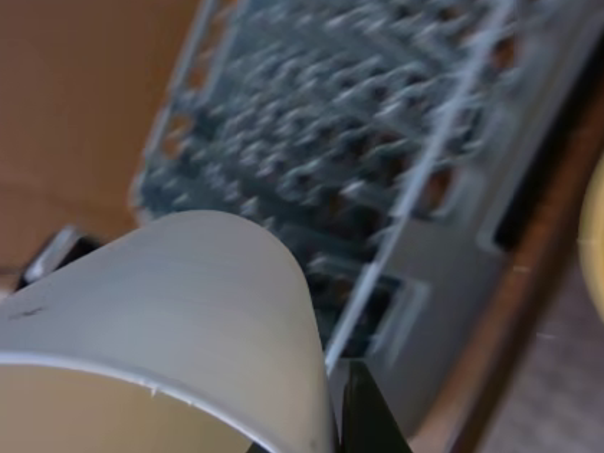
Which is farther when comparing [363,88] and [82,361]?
[363,88]

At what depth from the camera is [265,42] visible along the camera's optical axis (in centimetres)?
62.0

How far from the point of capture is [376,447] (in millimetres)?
60

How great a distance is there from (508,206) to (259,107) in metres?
0.39

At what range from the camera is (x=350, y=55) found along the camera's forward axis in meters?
0.46

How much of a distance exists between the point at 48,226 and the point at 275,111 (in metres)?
0.52

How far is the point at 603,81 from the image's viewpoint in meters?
0.27

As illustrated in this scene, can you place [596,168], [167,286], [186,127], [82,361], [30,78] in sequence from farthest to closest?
[30,78]
[186,127]
[596,168]
[167,286]
[82,361]

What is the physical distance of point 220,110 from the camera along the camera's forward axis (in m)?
0.66

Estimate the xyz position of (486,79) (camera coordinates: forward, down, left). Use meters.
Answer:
(0.240, -0.077, -0.097)

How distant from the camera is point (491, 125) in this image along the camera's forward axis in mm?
255

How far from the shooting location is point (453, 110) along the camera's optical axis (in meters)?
0.23

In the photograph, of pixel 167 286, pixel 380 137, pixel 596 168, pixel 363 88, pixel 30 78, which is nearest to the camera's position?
pixel 167 286

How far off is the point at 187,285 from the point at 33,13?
0.78 metres

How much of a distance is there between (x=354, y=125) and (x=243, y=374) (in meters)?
0.38

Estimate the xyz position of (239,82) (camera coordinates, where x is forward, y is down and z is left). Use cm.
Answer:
(64.9, -19.8, 8.5)

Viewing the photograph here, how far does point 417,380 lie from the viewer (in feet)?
0.97

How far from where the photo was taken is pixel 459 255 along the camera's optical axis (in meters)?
0.27

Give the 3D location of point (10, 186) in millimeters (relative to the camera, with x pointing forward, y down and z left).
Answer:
(789, -66, 478)

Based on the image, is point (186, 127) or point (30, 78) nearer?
point (186, 127)

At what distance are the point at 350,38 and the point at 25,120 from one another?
56.4 centimetres

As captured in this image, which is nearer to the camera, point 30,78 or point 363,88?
point 363,88

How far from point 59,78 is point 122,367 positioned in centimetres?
81.1
